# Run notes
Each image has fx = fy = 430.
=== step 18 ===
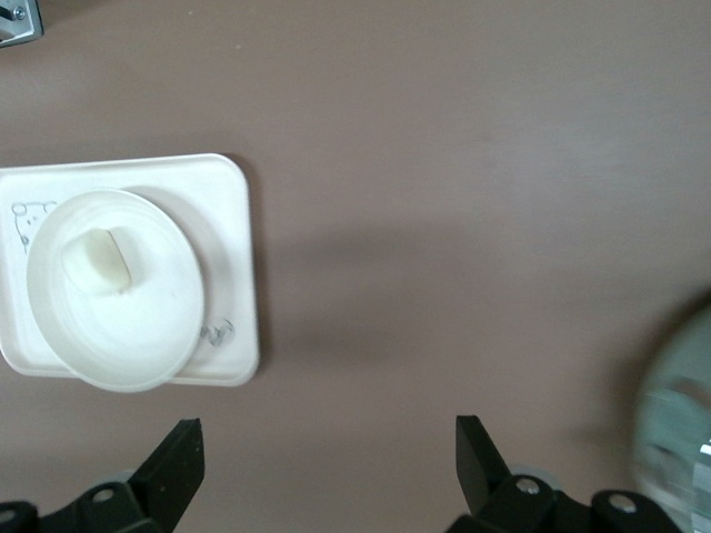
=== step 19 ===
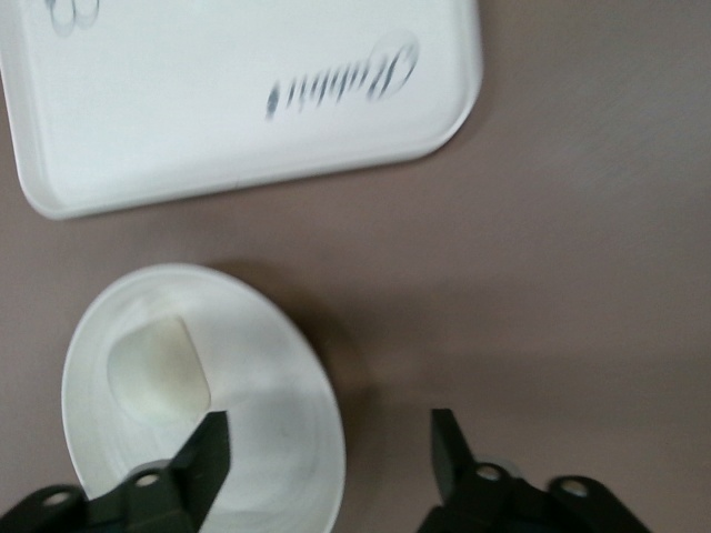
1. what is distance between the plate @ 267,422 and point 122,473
4.7 inches.
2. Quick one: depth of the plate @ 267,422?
9.6 inches.
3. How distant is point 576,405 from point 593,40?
6.7 inches.
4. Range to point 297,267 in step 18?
15.6 inches.
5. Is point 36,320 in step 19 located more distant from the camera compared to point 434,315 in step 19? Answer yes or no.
Yes.
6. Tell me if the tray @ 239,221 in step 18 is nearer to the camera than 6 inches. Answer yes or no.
No.
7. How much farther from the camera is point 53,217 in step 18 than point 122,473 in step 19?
5.1 inches.
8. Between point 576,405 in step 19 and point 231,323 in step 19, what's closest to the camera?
Point 576,405 in step 19.
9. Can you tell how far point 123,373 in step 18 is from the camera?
17.2 inches.
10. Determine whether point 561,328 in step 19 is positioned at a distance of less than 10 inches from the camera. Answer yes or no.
Yes.
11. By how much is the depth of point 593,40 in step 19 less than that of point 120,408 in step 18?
10.5 inches.
